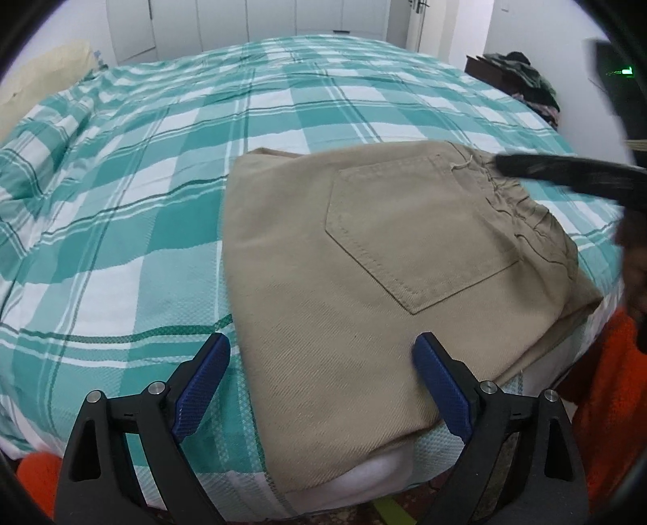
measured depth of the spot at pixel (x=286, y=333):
4 inches
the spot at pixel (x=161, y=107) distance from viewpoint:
15 inches
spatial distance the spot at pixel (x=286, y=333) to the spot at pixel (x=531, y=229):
8 inches
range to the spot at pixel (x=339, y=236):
6 inches
